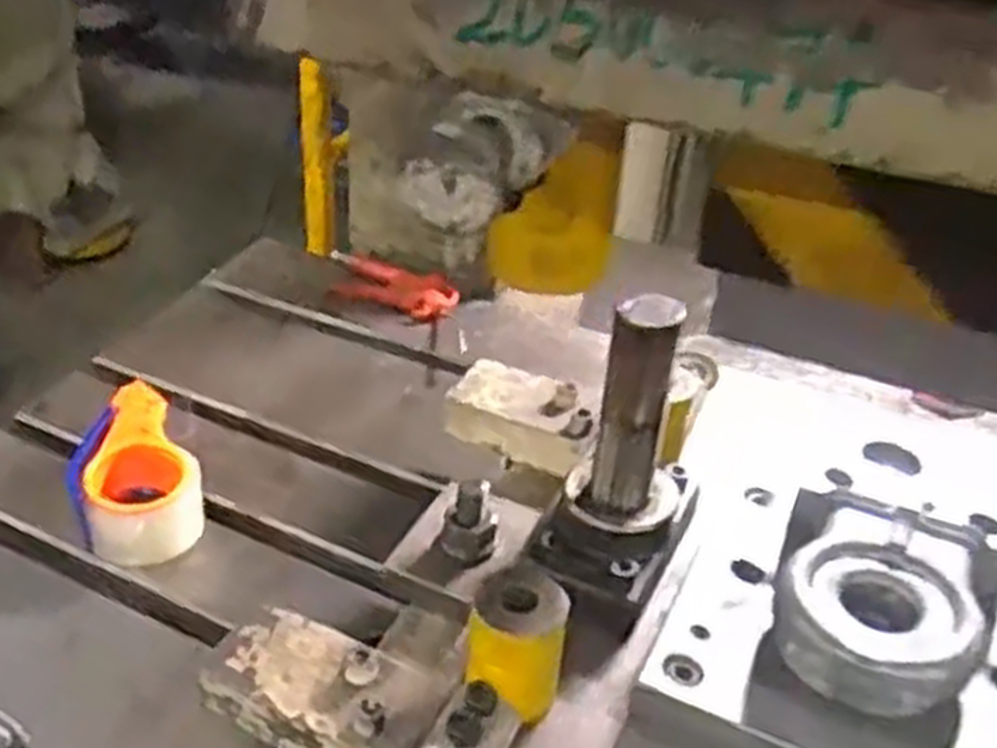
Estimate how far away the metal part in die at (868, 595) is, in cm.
59.6
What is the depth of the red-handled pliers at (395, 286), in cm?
114.7
